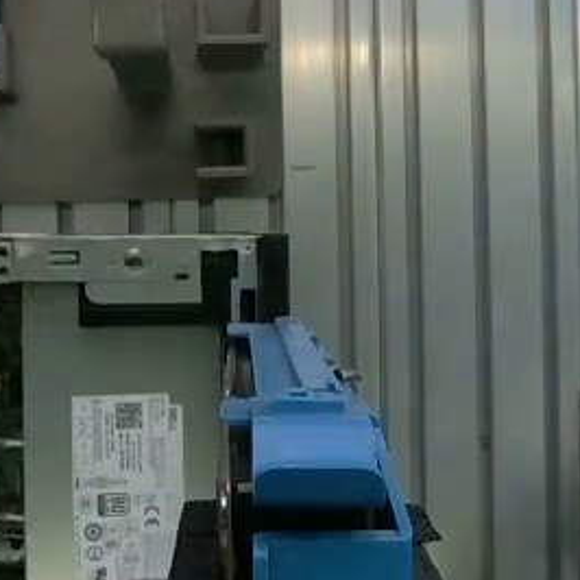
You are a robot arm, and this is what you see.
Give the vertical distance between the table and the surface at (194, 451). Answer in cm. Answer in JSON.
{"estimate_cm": 15.6}

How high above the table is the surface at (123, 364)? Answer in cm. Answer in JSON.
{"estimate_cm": 15.8}

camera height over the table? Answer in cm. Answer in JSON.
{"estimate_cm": 49.4}

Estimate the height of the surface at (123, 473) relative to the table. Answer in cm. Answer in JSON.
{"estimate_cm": 15.7}

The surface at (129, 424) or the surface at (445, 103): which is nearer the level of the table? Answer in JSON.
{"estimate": "surface at (445, 103)"}

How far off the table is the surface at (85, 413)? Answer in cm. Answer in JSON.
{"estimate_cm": 15.7}

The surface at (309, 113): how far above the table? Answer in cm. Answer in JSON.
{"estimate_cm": 0.0}

